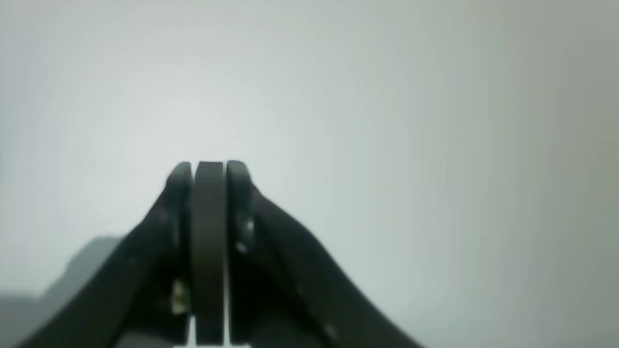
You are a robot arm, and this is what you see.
**Which is nearer to the camera, would you say: the surface at column 0, row 166 or the surface at column 291, row 61? Use a full sentence.**
Checking the surface at column 0, row 166 against the surface at column 291, row 61, the one with less depth is the surface at column 0, row 166.

**what is the distance from camera to the surface at column 581, row 87 minus the distance to the surface at column 318, row 115
Report lengths in mm. A rough figure will do. Use a full sentence.**
How much farther the surface at column 581, row 87 is than the surface at column 318, row 115 from the camera: 95mm.

**The surface at column 548, row 263 — depth? Report lengths in mm. A rough figure will do. Use a full sentence.**
As far as I can tell, the surface at column 548, row 263 is 325mm from the camera.

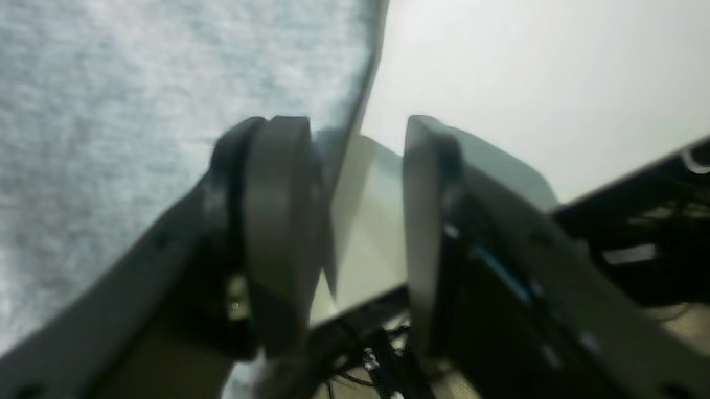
**Which is nearer to the camera, would you say: the surface at column 387, row 47 or the surface at column 259, row 270? Use a full sentence.**
Checking the surface at column 387, row 47 against the surface at column 259, row 270, the one with less depth is the surface at column 259, row 270.

**The surface at column 617, row 36 — depth? Report lengths in mm. A rough figure will do. Use a full sentence.**
As far as I can tell, the surface at column 617, row 36 is 97mm from the camera.

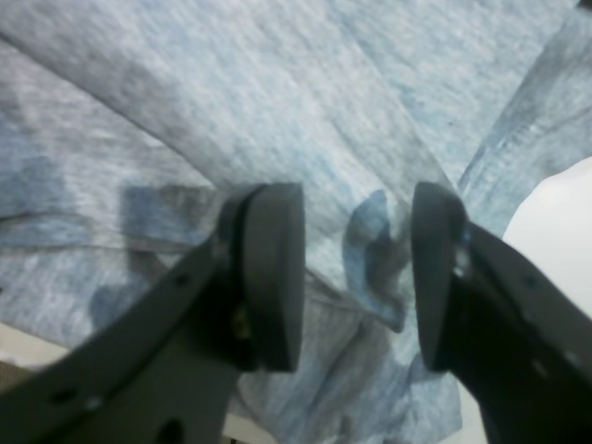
**Which is nearer to the camera, would you say: the surface at column 84, row 376 or the surface at column 560, row 209? Use a full sentence.**
Checking the surface at column 84, row 376 against the surface at column 560, row 209, the one with less depth is the surface at column 84, row 376.

**The surface at column 262, row 26 — depth? Report lengths in mm. A rough figure will do. Use a full sentence.**
As far as I can tell, the surface at column 262, row 26 is 132mm from the camera.

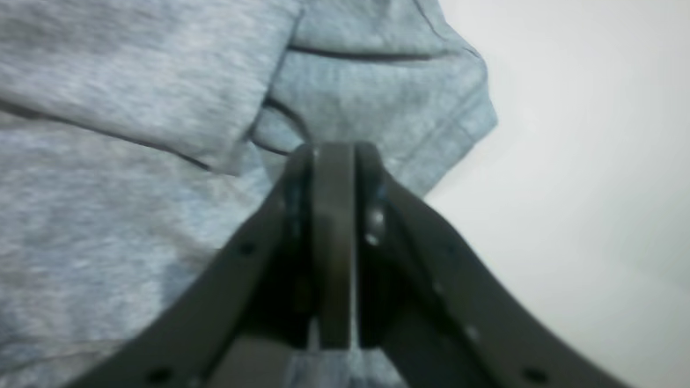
**Which is nearer to the camera, would you say: the surface at column 566, row 209 or the surface at column 49, row 57? Use a full sentence.**
Checking the surface at column 566, row 209 against the surface at column 49, row 57, the one with less depth is the surface at column 49, row 57.

**The surface at column 106, row 296 — depth? Report lengths in mm. A rough figure will do. Use a full sentence.**
As far as I can tell, the surface at column 106, row 296 is 199mm from the camera.

